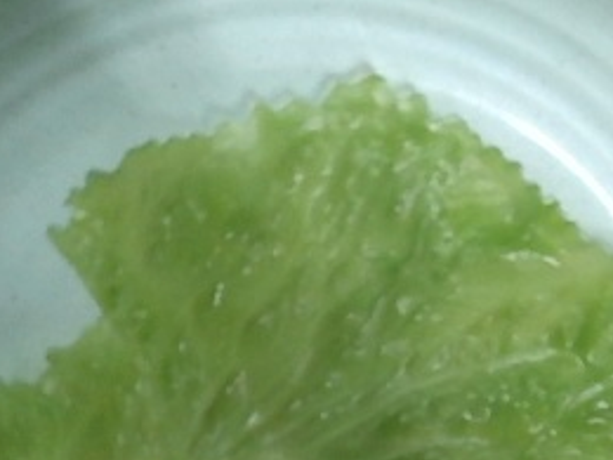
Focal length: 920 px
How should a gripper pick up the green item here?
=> Pinch it gently with light force, since it looks thin and could tear or slip.
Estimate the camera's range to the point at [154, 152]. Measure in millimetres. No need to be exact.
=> 153
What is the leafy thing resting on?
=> A pale, dish-like surface
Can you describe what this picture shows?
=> A slightly blurry close-up shows a wet-looking green leaf with jagged edges against a pale, smooth surface with curved ridges.
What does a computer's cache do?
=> It keeps frequently used data close at hand so it can be reached faster.
